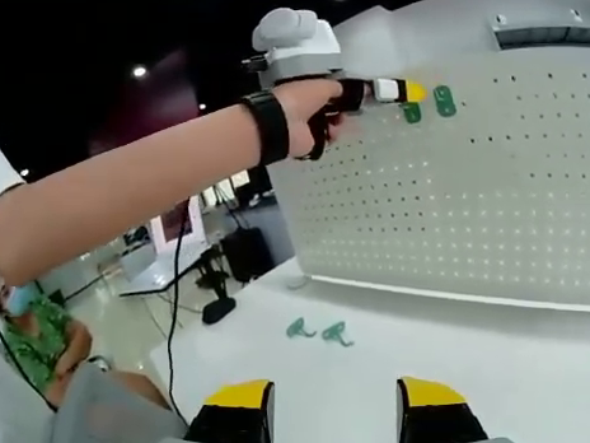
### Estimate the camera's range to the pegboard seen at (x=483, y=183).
That's 0.296m.

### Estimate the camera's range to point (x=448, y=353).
That's 0.280m.

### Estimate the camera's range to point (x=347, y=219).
That's 0.504m.

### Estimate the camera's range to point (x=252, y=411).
That's 0.073m.

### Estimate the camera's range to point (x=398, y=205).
That's 0.412m.

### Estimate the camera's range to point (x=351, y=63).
That's 2.550m.

